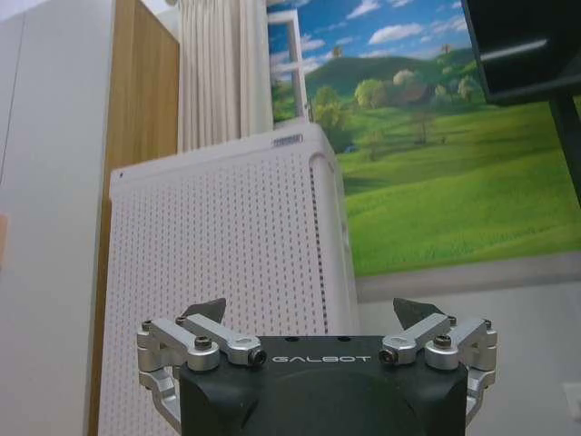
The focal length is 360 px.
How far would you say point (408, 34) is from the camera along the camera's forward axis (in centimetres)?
130.6

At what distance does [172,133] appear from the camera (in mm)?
1321

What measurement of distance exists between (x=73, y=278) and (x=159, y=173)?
1.163 feet

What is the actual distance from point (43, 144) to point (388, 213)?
1.090 metres

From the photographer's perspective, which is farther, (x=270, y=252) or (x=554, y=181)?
(x=554, y=181)

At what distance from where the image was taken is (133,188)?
0.872 metres

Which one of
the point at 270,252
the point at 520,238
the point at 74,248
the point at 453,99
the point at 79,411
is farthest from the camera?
the point at 453,99

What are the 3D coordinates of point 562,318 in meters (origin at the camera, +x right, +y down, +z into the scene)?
(0.745, 0.258, 0.966)

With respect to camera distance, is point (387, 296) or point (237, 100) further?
point (237, 100)

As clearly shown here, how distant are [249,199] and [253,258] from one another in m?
0.128

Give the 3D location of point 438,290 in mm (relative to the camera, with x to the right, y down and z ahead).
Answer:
(450, 202, 1084)

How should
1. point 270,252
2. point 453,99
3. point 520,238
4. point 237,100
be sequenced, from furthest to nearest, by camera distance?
point 237,100
point 453,99
point 520,238
point 270,252

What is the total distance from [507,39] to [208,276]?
3.138ft

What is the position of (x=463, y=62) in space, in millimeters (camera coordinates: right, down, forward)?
(595, -555, 1214)

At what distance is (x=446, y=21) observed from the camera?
1.268 m

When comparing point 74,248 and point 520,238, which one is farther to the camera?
point 520,238

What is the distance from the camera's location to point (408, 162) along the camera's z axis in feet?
3.937

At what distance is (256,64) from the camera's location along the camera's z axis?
53.21 inches

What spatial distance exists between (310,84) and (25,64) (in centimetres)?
98.5

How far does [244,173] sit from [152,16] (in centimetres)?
94.0

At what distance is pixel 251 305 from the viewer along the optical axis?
708mm

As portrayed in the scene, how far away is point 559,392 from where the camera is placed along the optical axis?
0.933 metres

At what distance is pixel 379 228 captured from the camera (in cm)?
118.2
